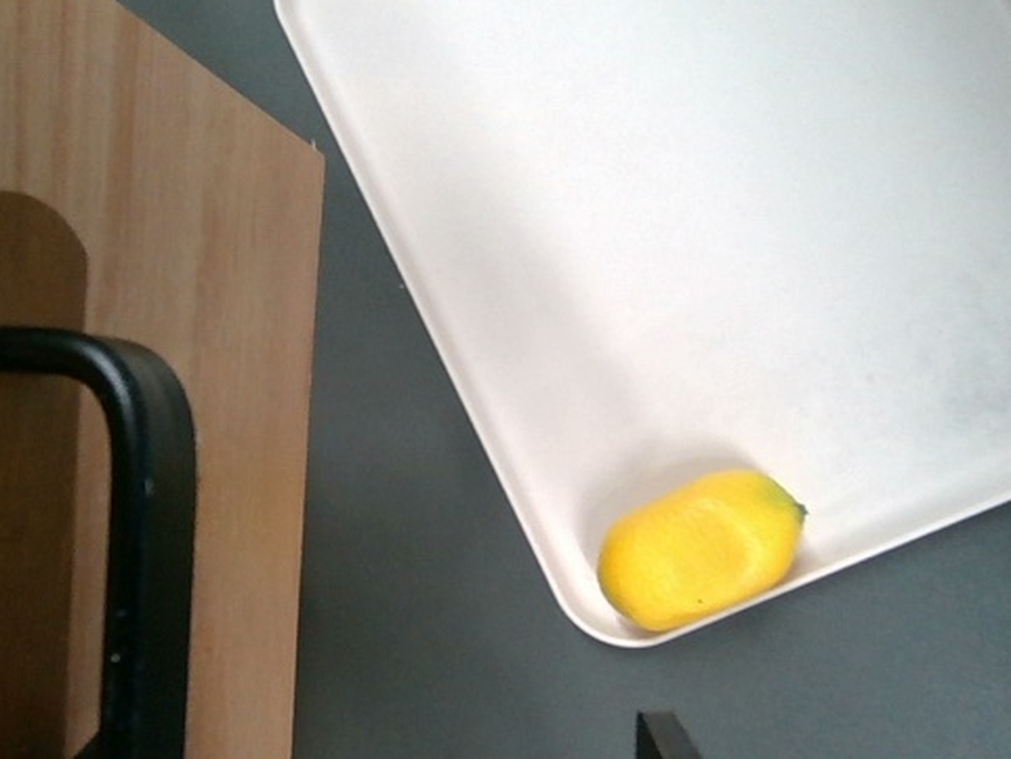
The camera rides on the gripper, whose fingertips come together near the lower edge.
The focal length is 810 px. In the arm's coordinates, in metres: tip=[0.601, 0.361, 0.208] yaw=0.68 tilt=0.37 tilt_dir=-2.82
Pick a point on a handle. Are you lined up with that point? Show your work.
Handle: at (154, 577)
Where the gripper would land: (591, 564)
Gap right in the picture ≈ -0.014 m
Gap up in the picture ≈ 0.036 m
Picture right, in the arm's axes = (cos(yaw), sin(yaw)) = (cos(0.68), sin(0.68)) = (0.778, 0.629)
Picture up, in the arm's axes = (-sin(yaw), cos(yaw)) = (-0.629, 0.778)
Move = gap right × picture right + gap up × picture up = -0.014 × (0.778, 0.629) + 0.036 × (-0.629, 0.778) = (-0.034, 0.019) m
New position = tip + move = (0.601, 0.361) + (-0.034, 0.019) = (0.567, 0.380) m
Distance to move = √((-0.034)² + 0.019²) = 0.039 m
Lined up (within 0.02 m)? 0.039 ≥ 0.02, so no
